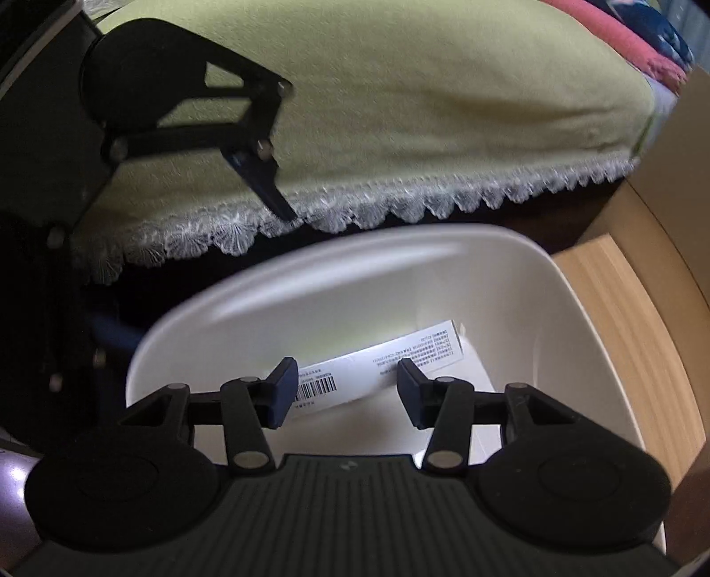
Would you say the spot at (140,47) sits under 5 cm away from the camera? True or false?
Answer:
false
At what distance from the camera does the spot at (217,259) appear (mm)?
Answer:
From the lens, the spot at (217,259) is about 335 mm away.
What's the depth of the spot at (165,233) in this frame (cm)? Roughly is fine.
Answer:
The range from the camera to the spot at (165,233) is 29 cm.
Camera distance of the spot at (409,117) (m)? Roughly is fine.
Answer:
The depth of the spot at (409,117) is 0.30 m.
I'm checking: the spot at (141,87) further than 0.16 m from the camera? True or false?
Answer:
false
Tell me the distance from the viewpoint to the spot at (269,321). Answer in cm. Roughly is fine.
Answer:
The spot at (269,321) lies at roughly 16 cm from the camera.
